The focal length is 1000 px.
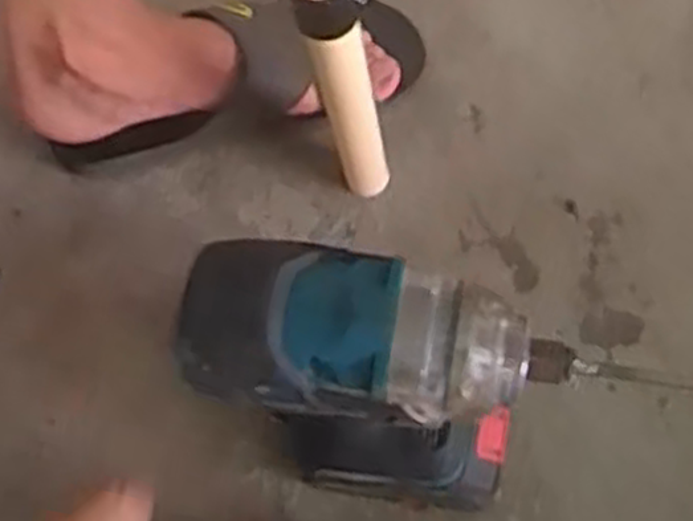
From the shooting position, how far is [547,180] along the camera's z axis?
0.64 metres

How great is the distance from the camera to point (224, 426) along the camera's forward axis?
0.61 metres

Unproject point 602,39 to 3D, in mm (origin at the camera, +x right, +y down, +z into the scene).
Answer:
(174, -150, 673)

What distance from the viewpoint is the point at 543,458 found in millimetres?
595

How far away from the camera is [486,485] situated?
53.1 centimetres

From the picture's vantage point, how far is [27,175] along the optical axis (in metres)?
0.67

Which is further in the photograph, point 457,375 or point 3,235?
point 3,235

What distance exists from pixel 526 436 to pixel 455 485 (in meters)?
0.09

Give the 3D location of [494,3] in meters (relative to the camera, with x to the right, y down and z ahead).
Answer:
(0.104, -0.180, 0.696)

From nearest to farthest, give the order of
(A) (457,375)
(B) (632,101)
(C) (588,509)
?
1. (A) (457,375)
2. (C) (588,509)
3. (B) (632,101)

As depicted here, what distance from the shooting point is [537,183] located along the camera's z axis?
64.4 cm

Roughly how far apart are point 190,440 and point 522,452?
199 millimetres

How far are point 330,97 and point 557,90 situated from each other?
0.19 metres

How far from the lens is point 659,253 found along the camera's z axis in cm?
61.8

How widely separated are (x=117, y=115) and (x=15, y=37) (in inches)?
3.38

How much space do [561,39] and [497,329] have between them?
37.0 centimetres

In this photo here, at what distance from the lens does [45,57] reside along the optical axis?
23.28 inches

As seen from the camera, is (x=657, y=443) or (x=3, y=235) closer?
(x=657, y=443)

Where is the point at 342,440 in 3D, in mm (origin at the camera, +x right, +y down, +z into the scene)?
(-2, 94, 525)

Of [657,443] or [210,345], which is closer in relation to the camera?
[210,345]

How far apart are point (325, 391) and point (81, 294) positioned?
315 mm

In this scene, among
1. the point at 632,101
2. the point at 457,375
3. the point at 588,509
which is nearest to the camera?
the point at 457,375

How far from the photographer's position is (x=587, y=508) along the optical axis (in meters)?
0.58
